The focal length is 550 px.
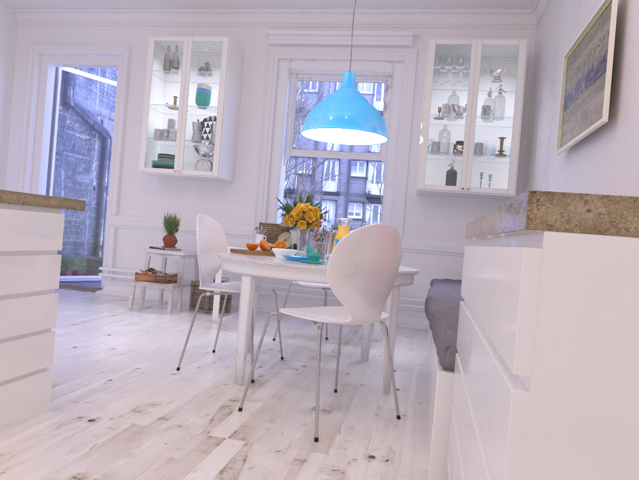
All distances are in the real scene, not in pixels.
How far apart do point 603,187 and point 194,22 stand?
4.38 m

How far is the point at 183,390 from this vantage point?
102 inches

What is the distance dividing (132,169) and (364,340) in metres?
3.38

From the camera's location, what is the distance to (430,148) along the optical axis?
4749 mm

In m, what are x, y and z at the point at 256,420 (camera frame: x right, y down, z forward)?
(-0.26, 0.74, 2.26)

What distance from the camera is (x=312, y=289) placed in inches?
208

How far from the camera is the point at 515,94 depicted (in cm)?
462

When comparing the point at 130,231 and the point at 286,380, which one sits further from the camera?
the point at 130,231

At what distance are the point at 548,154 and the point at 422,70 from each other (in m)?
1.66

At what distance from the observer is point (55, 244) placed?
2199 millimetres

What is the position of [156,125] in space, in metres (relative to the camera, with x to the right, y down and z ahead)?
(-1.54, -1.08, 5.24)

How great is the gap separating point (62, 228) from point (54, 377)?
0.84m

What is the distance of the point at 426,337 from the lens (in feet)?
15.1

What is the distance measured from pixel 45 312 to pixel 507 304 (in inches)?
77.6

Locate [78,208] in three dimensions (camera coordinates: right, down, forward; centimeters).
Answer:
(-101, -13, 233)

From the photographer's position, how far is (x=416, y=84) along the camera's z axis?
5.17 meters

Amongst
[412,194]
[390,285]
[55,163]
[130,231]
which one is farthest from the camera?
[55,163]

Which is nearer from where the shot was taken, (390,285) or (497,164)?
(390,285)

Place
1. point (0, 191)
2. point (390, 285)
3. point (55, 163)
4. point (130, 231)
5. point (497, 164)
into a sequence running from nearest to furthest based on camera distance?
point (0, 191), point (390, 285), point (497, 164), point (130, 231), point (55, 163)

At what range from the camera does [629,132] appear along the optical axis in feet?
7.77

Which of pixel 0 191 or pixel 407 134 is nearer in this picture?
pixel 0 191

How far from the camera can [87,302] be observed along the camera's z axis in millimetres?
5067

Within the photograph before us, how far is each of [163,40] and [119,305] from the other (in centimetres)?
250
